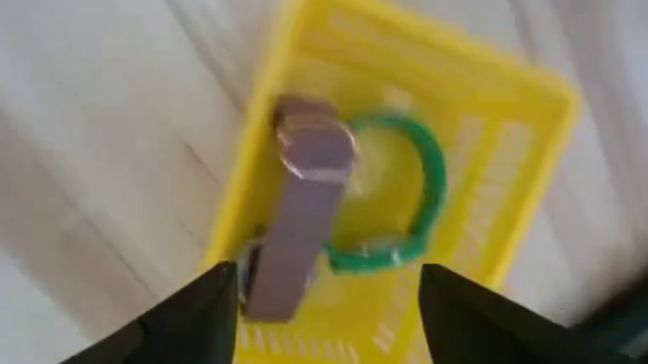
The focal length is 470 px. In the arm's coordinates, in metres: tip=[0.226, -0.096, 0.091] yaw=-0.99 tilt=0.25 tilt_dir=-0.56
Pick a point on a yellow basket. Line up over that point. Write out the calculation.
Yellow basket: pixel (501, 158)
Spot straight below the gripper: (277, 213)
Offset right in the image ~ 0.096 m
Offset up in the image ~ 0.015 m
Image right, in the arm's axes = (cos(yaw), sin(yaw)) = (cos(-0.99), sin(-0.99)) = (0.549, -0.836)
Image up, in the arm's axes = (-sin(yaw), cos(yaw)) = (0.836, 0.549)
Move = offset right * image right + offset up * image up = 0.096 * (0.549, -0.836) + 0.015 * (0.836, 0.549) = (0.065, -0.072) m
Goal = tip + move = (0.226, -0.096) + (0.065, -0.072) = (0.291, -0.168) m
Length of the move = sqrt(0.065**2 + (-0.072)**2) = 0.097 m
Already lined up (within 0.02 m)? 0.097 >= 0.02, so no
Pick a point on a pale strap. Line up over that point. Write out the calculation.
Pale strap: pixel (297, 215)
Spot straight below the gripper: (277, 213)
Offset right in the image ~ 0.008 m
Offset up in the image ~ -0.003 m
Image right, in the arm's axes = (cos(yaw), sin(yaw)) = (cos(-0.99), sin(-0.99)) = (0.549, -0.836)
Image up, in the arm's axes = (-sin(yaw), cos(yaw)) = (0.836, 0.549)
Move = offset right * image right + offset up * image up = 0.008 * (0.549, -0.836) + (-0.003) * (0.836, 0.549) = (0.002, -0.008) m
Goal = tip + move = (0.226, -0.096) + (0.002, -0.008) = (0.228, -0.104) m
Length of the move = sqrt(0.002**2 + (-0.008)**2) = 0.008 m
Already lined up (within 0.02 m)? 0.008 < 0.02, so yes
